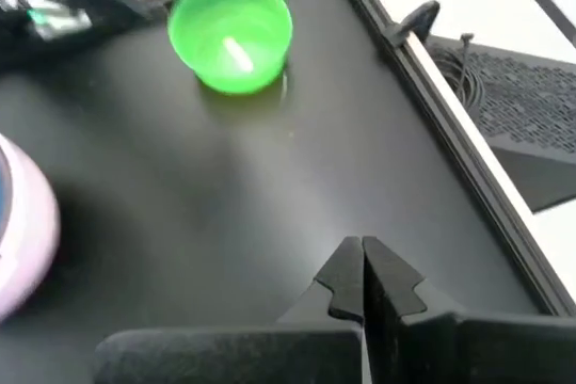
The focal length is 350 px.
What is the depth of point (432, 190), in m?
0.347
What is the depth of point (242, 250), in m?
0.317
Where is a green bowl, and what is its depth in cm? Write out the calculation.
Position in the image: (229, 33)
Endpoints: (174, 46), (288, 46)
Apparent size = 288 - 174 = 114 px
Actual size ≈ 11.4 cm
Depth = focal length × actual size / apparent size = 350 × 11.4 / 114 = 35.0 cm
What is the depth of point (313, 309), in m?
0.062
